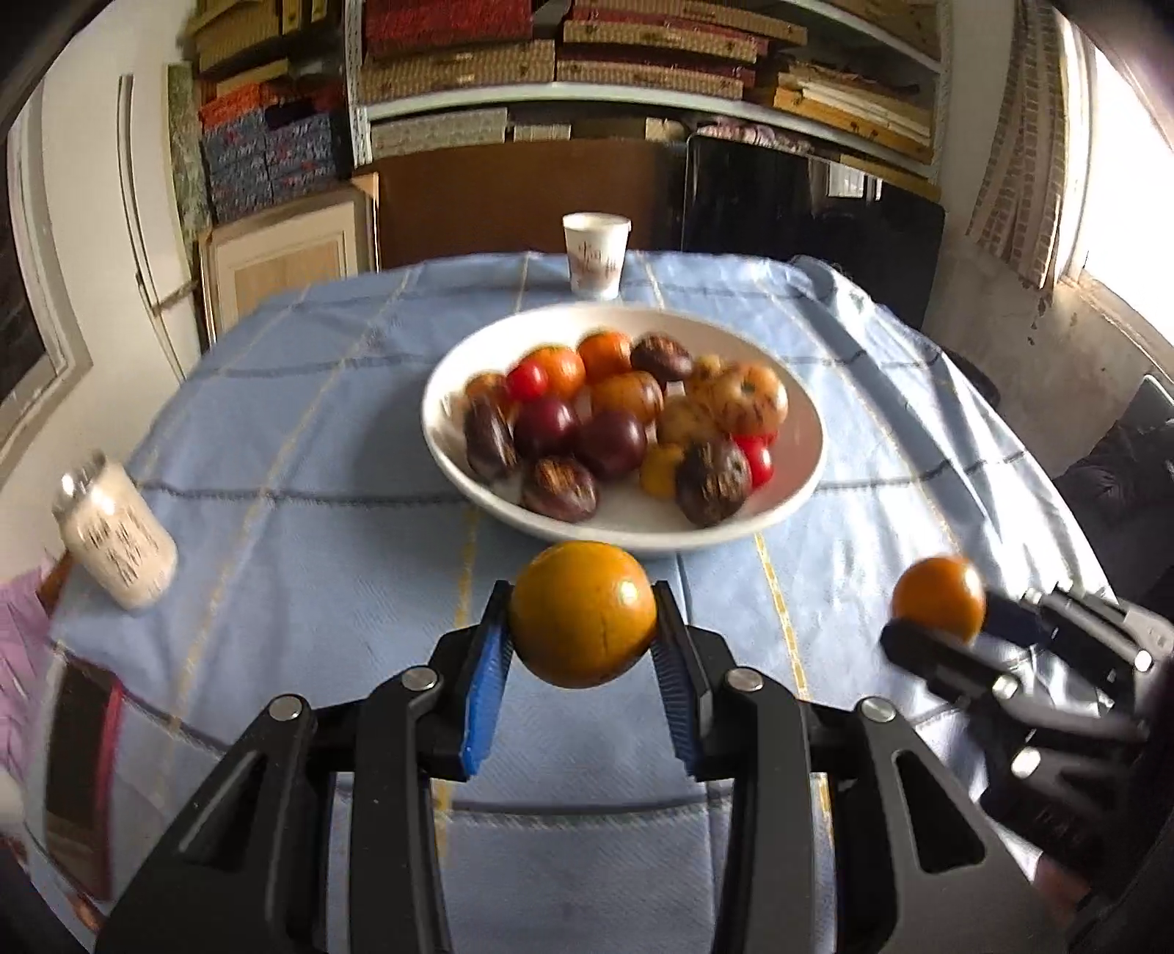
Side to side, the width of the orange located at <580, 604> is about 1.4 in.
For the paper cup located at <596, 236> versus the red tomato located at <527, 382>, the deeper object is the paper cup.
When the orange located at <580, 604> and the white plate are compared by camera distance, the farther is the white plate.
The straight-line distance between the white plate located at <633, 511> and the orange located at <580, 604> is 5.8 in.
